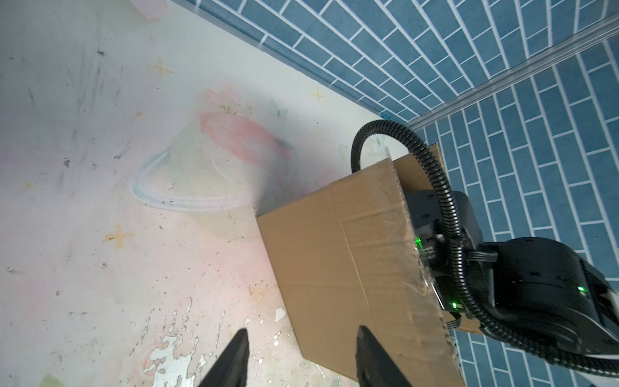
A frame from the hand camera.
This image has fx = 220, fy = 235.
Can you tell me which is farther away, pixel (x=232, y=31) or pixel (x=323, y=345)?
Answer:
pixel (x=232, y=31)
Is the gap between the camera and pixel (x=81, y=315) smaller than 10 centimetres?
Answer:
no
Pixel (x=232, y=31) is how far from pixel (x=309, y=138)? Round it. Spell it out.
Answer:
twenty-three centimetres
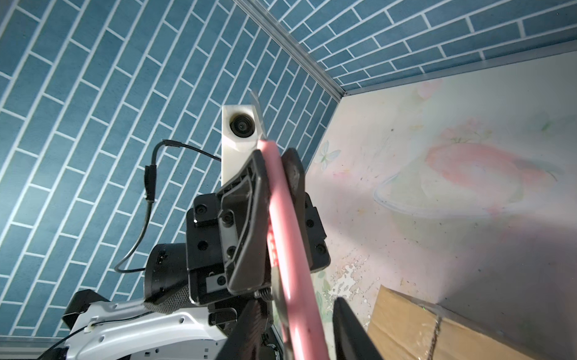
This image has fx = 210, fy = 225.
Can you tell me which is farther away, pixel (x=365, y=97) or pixel (x=61, y=39)?
Answer:
pixel (x=365, y=97)
Is the gap between the camera and pixel (x=529, y=113) smaller than 60 centimetres?
Answer:
yes
Pixel (x=61, y=39) is how far from pixel (x=460, y=113)? Round it. Spell it out.
Answer:
eighty-three centimetres
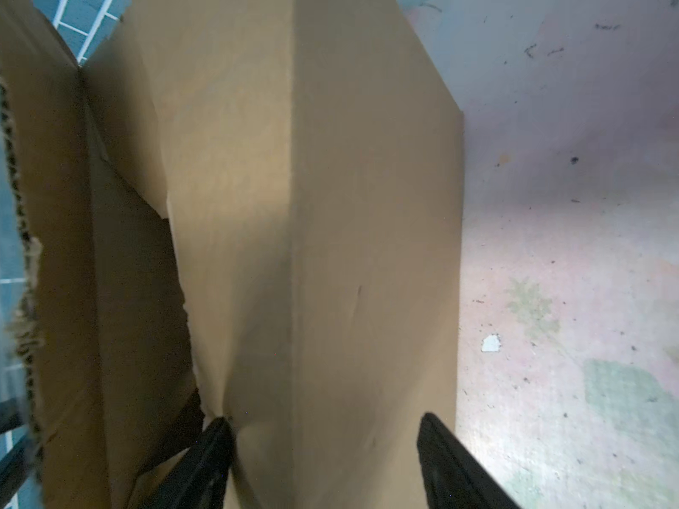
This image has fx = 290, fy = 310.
Can you tell me which is farther away, pixel (x=18, y=199) or pixel (x=605, y=194)?
Answer:
pixel (x=605, y=194)
Is the gap between the camera and pixel (x=279, y=210) smaller than 9 centimetres?
Answer:
yes
Pixel (x=610, y=146) is how far from pixel (x=605, y=194)? Round it. Spell it out.
Answer:
two centimetres
